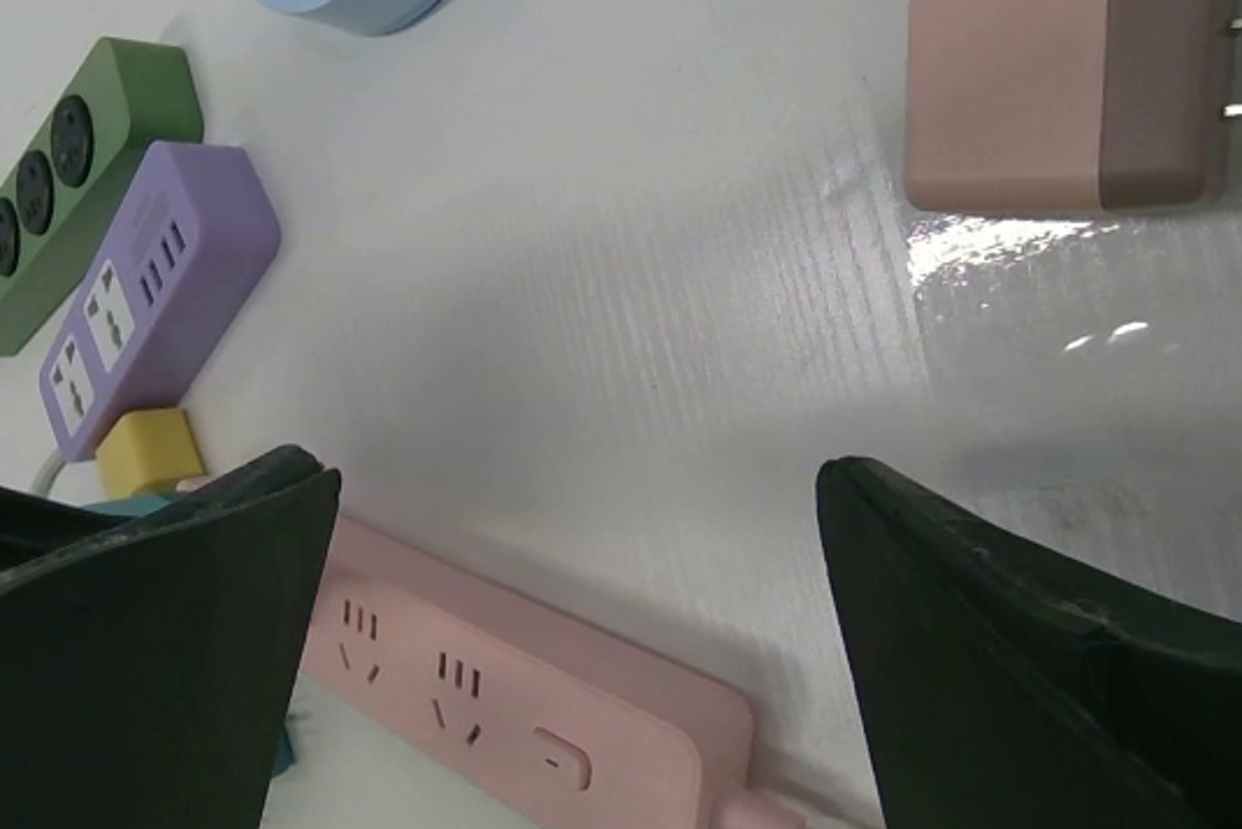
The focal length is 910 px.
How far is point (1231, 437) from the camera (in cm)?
15.1
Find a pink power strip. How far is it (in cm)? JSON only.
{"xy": [611, 744], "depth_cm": 20.5}
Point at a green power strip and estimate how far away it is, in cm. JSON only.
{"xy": [133, 96], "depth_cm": 33.6}
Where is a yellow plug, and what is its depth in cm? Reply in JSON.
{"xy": [147, 453], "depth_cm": 35.6}
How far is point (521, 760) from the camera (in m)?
0.224
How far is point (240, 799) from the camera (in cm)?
11.3
